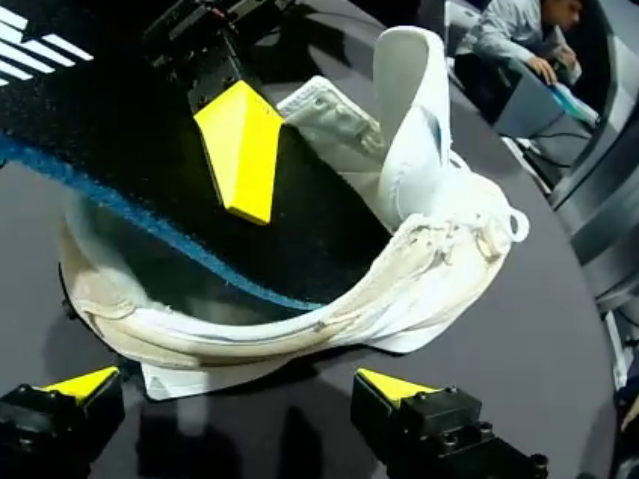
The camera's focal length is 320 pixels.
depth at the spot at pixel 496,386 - 201 mm.
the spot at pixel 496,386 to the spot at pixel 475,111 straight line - 373 mm.
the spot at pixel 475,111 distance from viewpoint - 409 mm.
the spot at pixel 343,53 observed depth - 405 mm.
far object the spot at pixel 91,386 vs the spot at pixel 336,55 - The spot at pixel 336,55.
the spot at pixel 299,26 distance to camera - 442 mm.
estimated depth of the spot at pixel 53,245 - 174 mm.
